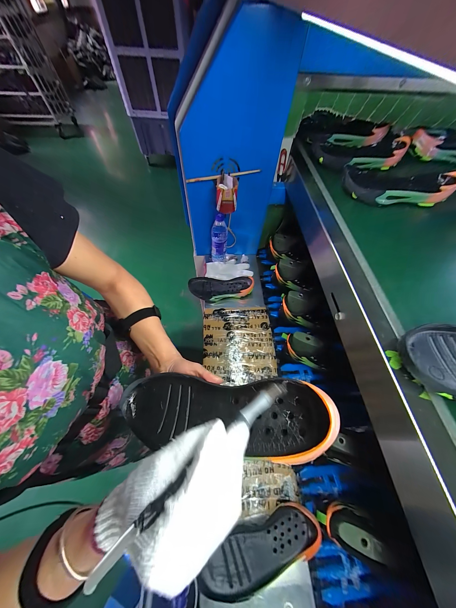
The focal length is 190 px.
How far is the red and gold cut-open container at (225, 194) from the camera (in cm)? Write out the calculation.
Edges: (228, 174), (224, 215)
Real span ≈ 12.9 cm
Span in the image = √((228 − 224)² + (215 − 174)²) = 41 px
Depth = focal length × real span ÷ span in the image = 190 × 12.9 ÷ 41 = 59.8 cm
